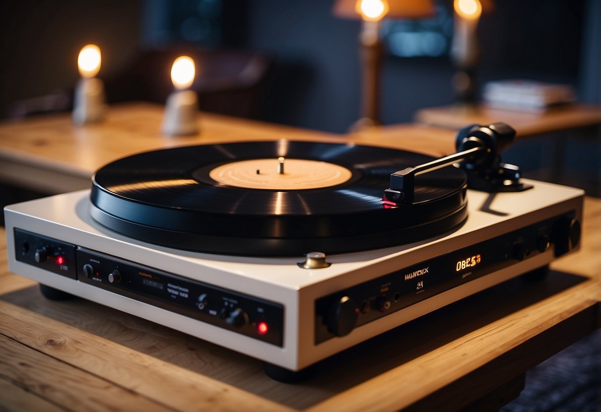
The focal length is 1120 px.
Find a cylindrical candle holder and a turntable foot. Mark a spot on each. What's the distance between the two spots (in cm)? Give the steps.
Cylindrical candle holder: at (89, 101), depth ≈ 175.6 cm
Turntable foot: at (287, 373), depth ≈ 86.3 cm
Difference in the image plane ≈ 43.5 cm
Depth difference = 175.6 - 86.3 = 89.3 cm
Total distance = sqrt(difference in the image plane^2 + depth difference^2) = sqrt(43.5^2 + 89.3^2) = 99.3 cm
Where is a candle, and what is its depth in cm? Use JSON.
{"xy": [181, 100], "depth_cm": 162.5}
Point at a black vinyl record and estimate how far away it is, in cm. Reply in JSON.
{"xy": [274, 213], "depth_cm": 86.2}
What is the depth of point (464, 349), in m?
0.920
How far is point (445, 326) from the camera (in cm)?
97.2
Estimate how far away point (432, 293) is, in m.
0.921
